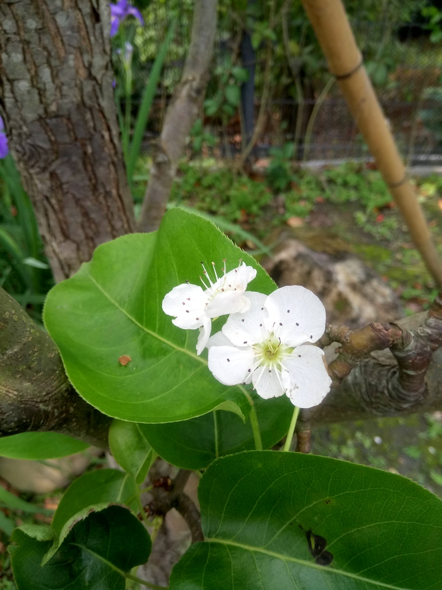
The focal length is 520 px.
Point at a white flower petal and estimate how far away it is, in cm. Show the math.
Pixel: (307, 376)
Endpoints: (304, 345), (309, 407)
Apparent span = √((309 - 304)² + (407 - 345)²) = 62 px
True span ≈ 1.8 cm
Depth = focal length · true span / apparent span = 520 · 1.8 / 62 = 15.1 cm
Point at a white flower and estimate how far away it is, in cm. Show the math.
Pixel: (275, 346)
Endpoints: (208, 343), (321, 350)
Apparent span = √((321 - 208)² + (350 - 343)²) = 113 px
True span ≈ 3.3 cm
Depth = focal length · true span / apparent span = 520 · 3.3 / 113 = 15.2 cm
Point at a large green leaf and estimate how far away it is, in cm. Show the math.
Pixel: (143, 325)
Endpoints: (124, 419), (168, 212)
Apparent span = √((168 - 124)² + (419 - 212)²) = 212 px
True span ≈ 7.2 cm
Depth = focal length · true span / apparent span = 520 · 7.2 / 212 = 17.7 cm
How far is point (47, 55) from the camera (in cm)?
22.6
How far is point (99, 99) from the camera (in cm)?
24.5
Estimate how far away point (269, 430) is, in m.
0.176
